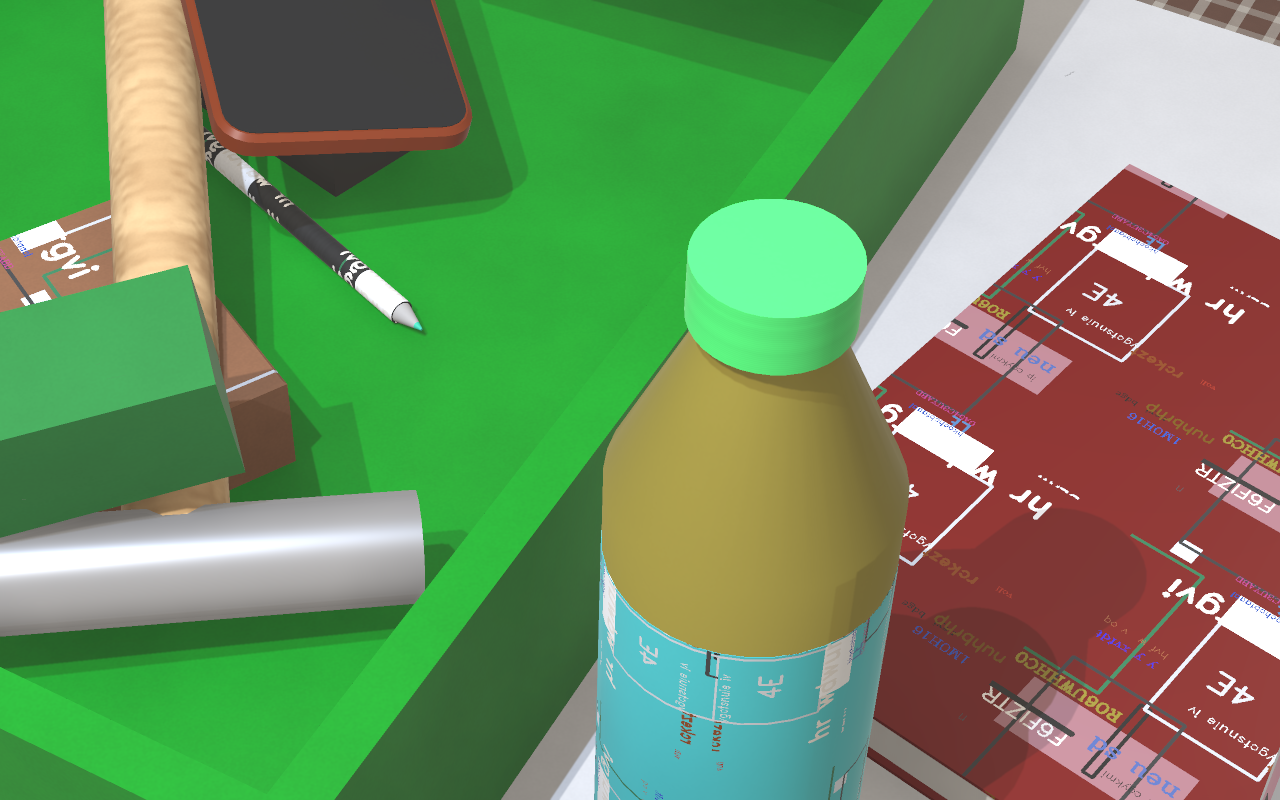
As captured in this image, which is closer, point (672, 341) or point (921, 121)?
point (672, 341)

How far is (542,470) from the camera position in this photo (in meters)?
0.486

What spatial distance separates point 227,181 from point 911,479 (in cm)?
22.3

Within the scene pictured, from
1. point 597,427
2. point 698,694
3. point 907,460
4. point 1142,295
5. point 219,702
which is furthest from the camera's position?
point 1142,295

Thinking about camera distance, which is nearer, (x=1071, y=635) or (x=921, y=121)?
(x=1071, y=635)

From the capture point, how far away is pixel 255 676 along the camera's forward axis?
536 millimetres

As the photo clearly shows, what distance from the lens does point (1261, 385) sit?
597mm

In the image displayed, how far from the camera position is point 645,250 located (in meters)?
0.646

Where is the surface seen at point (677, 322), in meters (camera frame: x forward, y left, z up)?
(0.520, -0.008, 0.018)

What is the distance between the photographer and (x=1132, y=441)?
1.906 feet

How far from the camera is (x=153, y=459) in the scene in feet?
1.639

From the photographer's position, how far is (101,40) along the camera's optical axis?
707 millimetres

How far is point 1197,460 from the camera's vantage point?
1.892ft

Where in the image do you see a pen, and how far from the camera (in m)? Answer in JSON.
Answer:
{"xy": [310, 233], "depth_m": 0.637}

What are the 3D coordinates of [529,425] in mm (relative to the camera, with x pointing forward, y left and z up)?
(596, 29, -7)

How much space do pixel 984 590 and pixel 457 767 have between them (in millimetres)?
139

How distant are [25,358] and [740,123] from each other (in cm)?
26.5

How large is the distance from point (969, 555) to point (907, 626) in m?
0.028
